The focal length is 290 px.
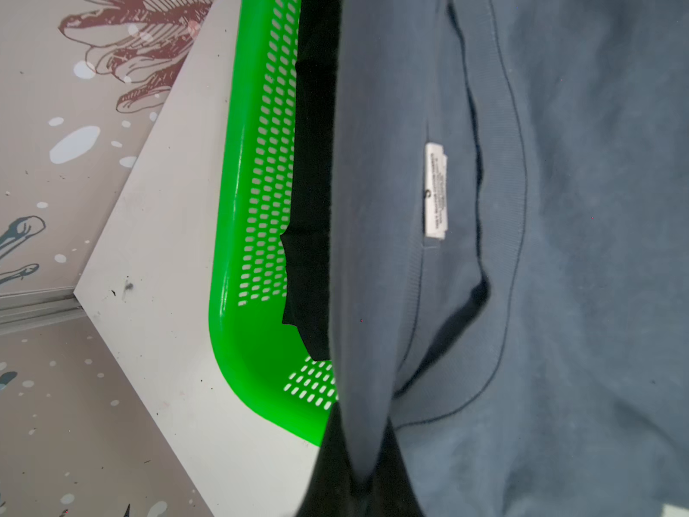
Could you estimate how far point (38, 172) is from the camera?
0.380 meters

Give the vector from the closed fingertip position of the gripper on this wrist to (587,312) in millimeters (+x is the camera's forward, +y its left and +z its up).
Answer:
(15, -92, 28)

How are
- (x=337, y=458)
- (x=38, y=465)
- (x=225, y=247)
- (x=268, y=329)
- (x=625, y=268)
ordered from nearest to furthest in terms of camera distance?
(x=337, y=458)
(x=625, y=268)
(x=225, y=247)
(x=268, y=329)
(x=38, y=465)

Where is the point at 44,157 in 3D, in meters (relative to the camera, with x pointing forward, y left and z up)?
(0.372, 0.363, 0.115)

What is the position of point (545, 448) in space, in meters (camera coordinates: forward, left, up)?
(0.117, -0.084, -0.075)

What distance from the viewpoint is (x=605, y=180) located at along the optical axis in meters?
0.108

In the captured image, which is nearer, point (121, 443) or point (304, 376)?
point (304, 376)

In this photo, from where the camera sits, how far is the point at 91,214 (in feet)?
1.516

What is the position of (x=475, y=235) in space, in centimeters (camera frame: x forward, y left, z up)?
(11.6, -5.4, 0.9)

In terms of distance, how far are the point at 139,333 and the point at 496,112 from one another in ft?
1.652

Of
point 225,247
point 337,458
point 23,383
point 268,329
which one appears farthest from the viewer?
point 23,383

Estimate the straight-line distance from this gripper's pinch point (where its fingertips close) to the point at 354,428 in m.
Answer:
0.017

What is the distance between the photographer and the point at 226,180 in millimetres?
224

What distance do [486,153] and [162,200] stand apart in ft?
1.346

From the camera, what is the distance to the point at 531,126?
11.7cm

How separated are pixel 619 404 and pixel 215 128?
0.407 meters

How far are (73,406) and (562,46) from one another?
0.651 metres

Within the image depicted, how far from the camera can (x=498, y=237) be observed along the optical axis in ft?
0.378

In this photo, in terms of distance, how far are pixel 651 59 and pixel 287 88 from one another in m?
0.217

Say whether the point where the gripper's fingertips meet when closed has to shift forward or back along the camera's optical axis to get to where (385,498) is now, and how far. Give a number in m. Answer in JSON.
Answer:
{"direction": "back", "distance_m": 0.035}

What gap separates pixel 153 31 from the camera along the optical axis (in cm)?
34.8

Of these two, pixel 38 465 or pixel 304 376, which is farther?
pixel 38 465

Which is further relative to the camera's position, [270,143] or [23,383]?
[23,383]

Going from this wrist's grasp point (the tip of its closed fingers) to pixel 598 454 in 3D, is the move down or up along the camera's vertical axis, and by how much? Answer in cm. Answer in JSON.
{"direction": "down", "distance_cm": 2.6}

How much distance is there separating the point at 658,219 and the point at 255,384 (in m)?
0.250

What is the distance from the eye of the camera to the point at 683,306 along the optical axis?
99mm

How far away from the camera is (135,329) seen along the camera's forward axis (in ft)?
1.441
